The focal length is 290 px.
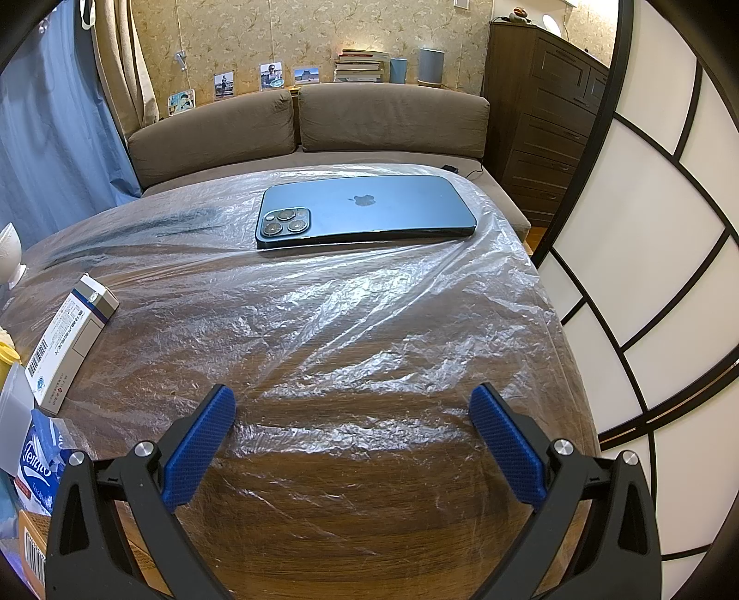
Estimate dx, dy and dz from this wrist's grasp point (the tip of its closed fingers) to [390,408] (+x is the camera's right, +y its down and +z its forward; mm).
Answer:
(13, 2, -20)

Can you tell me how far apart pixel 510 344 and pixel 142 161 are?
1.721 metres

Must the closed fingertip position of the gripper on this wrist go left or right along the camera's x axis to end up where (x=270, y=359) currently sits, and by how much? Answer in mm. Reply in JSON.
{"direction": "left", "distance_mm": 39}

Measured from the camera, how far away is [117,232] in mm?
186

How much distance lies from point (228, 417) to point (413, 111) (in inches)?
54.23

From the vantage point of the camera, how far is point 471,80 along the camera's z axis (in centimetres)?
109.1

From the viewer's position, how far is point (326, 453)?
0.099 metres

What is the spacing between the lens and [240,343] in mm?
126

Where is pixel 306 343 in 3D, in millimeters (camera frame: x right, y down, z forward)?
(-22, 14, 126)

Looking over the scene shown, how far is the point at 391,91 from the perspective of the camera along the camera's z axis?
979 millimetres

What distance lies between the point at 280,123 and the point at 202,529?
4.571 feet

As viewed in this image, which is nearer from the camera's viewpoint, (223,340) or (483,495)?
(483,495)

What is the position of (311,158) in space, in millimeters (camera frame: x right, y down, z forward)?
(-207, -696, 1155)

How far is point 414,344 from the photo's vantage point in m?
0.126

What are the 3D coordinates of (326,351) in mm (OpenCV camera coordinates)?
(-13, 17, 124)

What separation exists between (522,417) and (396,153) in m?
1.363

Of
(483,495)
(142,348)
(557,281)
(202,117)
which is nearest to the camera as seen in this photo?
(483,495)

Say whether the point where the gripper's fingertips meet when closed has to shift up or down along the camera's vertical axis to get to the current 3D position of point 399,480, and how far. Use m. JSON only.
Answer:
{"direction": "down", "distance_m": 0.027}

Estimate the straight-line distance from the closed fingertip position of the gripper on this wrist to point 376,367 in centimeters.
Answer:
1.7

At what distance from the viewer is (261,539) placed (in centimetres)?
7.6

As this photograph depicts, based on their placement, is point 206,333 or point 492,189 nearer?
point 206,333

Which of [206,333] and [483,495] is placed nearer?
[483,495]

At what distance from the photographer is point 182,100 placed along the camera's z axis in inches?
39.30

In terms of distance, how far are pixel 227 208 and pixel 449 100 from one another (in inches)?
51.41

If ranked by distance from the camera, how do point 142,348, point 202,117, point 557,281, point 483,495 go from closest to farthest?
point 483,495 < point 142,348 < point 557,281 < point 202,117

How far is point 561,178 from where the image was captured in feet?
3.796

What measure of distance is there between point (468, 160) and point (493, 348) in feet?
4.636
